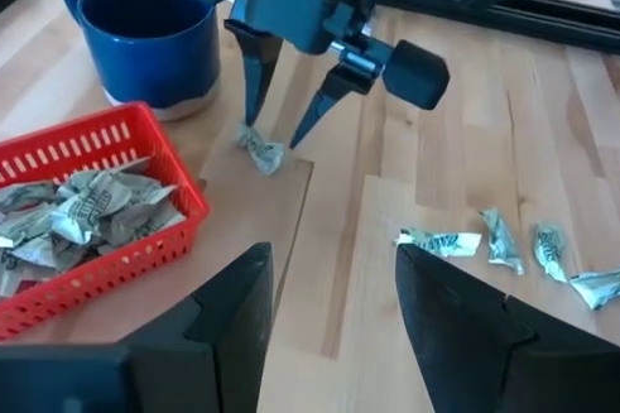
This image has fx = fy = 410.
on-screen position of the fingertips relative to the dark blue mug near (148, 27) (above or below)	Below
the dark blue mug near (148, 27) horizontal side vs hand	Left
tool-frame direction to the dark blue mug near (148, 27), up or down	Up
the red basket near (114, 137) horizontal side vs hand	Left
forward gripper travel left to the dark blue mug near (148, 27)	30 cm
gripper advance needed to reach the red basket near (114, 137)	19 cm
